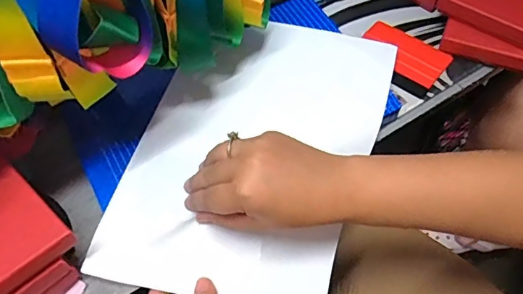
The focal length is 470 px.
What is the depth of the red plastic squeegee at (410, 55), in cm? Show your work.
Edges: (364, 32), (442, 74)
Real span ≈ 9.6 cm
Apparent span = √((442 - 364)² + (74 - 32)²) = 89 px
Distance = focal length · real span / apparent span = 470 · 9.6 / 89 = 50.7 cm
